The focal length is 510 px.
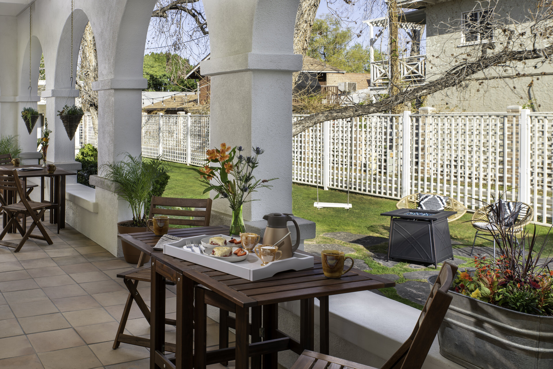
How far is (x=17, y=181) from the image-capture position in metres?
5.43

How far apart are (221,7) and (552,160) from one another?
578 centimetres

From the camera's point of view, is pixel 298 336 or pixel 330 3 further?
pixel 330 3

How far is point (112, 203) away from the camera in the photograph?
5402 millimetres

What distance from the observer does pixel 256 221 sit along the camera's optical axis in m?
3.20

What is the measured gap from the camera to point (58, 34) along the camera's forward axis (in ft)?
22.8

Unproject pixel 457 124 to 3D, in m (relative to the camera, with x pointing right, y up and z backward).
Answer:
(3.05, 1.01, -8.56)

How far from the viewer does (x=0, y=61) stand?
9203 millimetres

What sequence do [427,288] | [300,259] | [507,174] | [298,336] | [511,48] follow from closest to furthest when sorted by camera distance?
1. [300,259]
2. [298,336]
3. [427,288]
4. [511,48]
5. [507,174]

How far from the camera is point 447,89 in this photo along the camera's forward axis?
1252cm

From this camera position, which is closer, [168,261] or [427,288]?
[168,261]

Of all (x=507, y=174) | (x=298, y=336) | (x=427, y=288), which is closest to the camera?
(x=298, y=336)

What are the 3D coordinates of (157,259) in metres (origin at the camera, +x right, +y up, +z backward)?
(-0.54, -0.34, -2.32)

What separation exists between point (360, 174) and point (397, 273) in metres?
5.53

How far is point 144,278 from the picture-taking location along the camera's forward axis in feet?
9.52

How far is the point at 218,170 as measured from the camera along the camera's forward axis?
10.1 ft

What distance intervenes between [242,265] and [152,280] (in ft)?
2.20

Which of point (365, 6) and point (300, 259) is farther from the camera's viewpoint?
point (365, 6)

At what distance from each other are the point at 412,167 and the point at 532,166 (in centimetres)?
225

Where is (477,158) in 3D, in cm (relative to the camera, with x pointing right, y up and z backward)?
(334, 44, -845)

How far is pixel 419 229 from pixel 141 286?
2.94 m

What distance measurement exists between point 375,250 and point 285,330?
3.52m

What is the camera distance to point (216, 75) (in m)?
3.54
